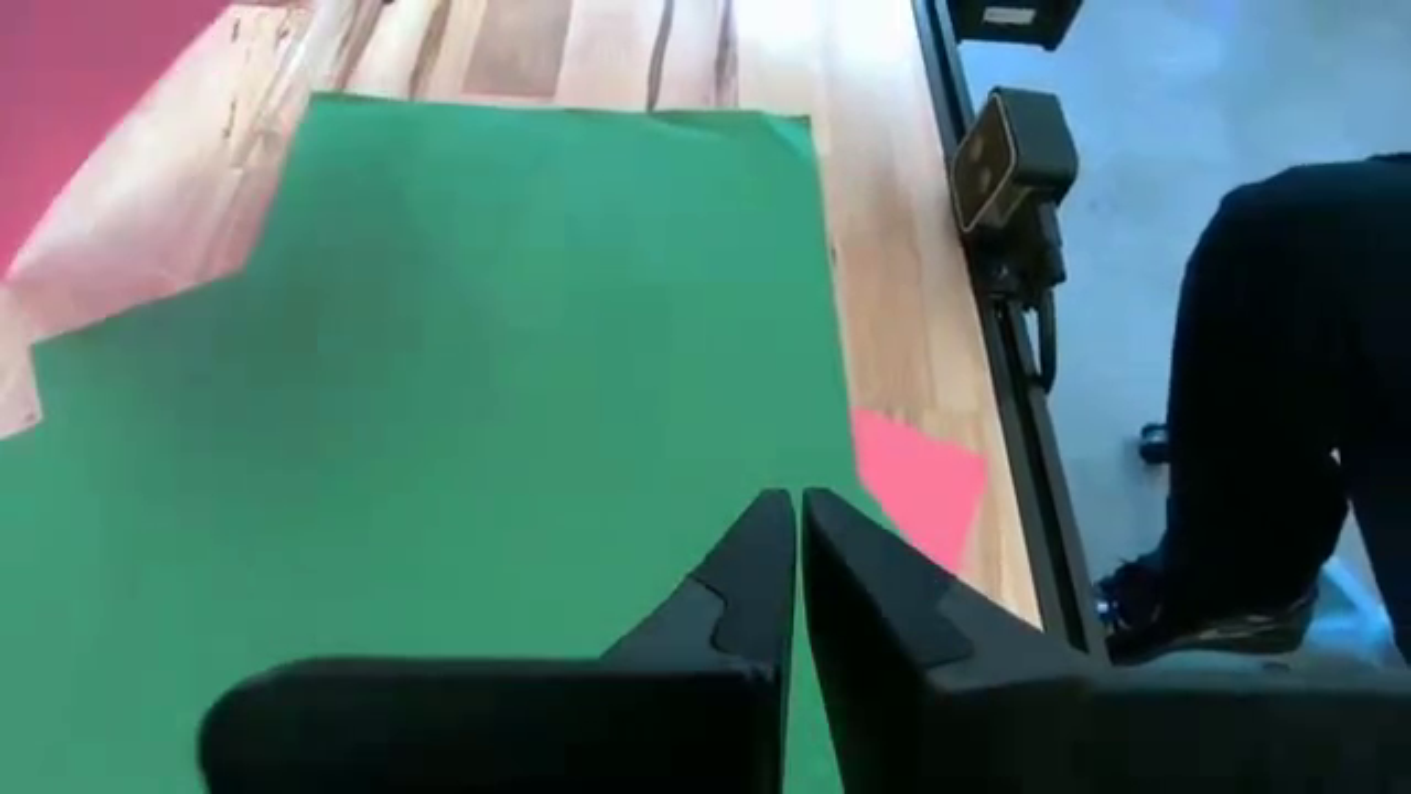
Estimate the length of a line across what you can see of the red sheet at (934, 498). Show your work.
Actual size ≈ 4.5 cm
Edges: (857, 468), (978, 516)
Size in the image = √((978 - 857)² + (516 - 468)²) = 130 px
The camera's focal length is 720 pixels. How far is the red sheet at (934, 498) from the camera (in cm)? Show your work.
Depth = focal length × actual size / size in the image = 720 × 4.5 / 130 = 24.9 cm
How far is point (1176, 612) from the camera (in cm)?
83.6
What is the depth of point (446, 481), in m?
0.238
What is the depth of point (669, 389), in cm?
26.3
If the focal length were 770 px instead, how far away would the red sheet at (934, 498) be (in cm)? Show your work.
Depth = focal length × actual size / size in the image = 770 × 4.5 / 130 = 26.7 cm
